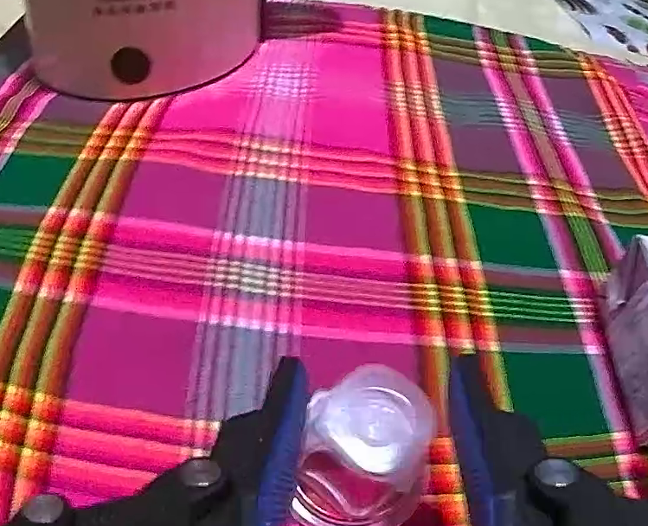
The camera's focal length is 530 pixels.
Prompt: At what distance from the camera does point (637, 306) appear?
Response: 0.164m

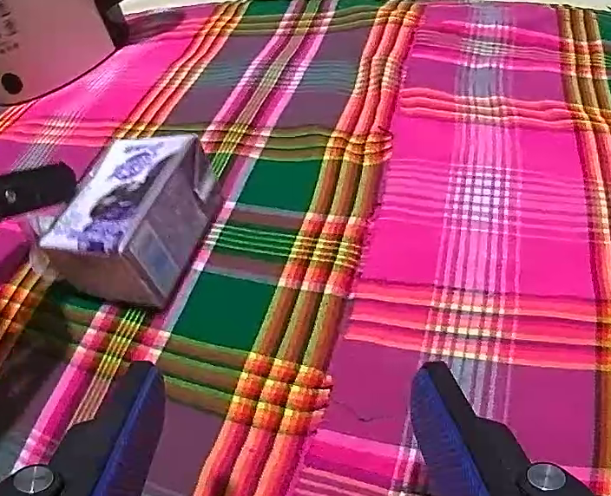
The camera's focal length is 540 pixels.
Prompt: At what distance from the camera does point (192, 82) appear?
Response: 0.337m

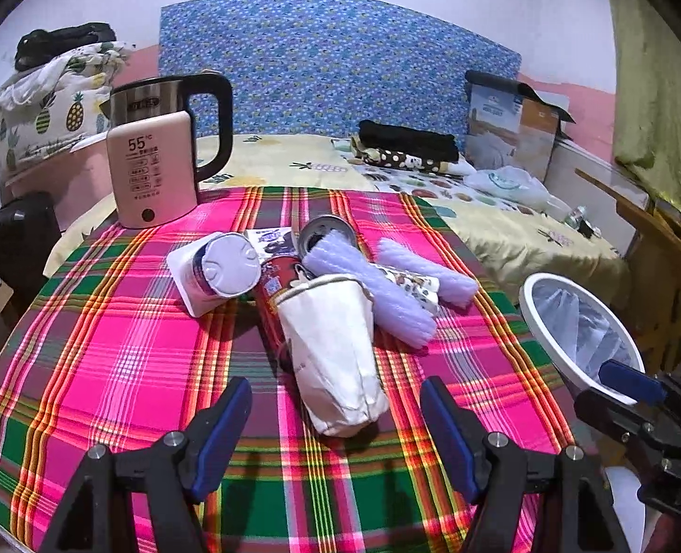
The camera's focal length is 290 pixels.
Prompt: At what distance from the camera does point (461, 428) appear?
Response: 0.075m

